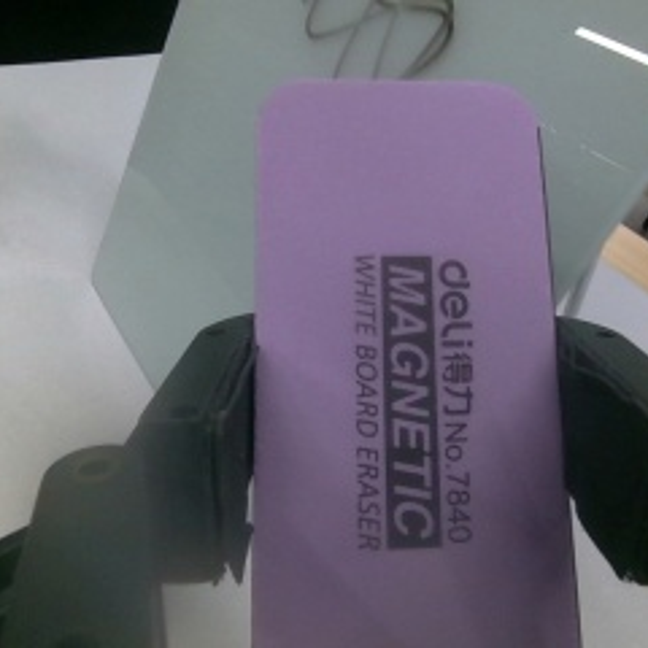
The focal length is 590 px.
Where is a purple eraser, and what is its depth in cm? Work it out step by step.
Location: (411, 552)
Endpoints: (257, 364), (554, 364)
Size in pixels = 554 − 257 = 297 px
Physical size ≈ 4.6 cm
Distance from the camera = focal length × physical size ÷ size in pixels = 590 × 4.6 ÷ 297 = 9.1 cm
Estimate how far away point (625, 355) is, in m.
0.09
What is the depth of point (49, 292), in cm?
30.5
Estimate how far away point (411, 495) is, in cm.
8.9
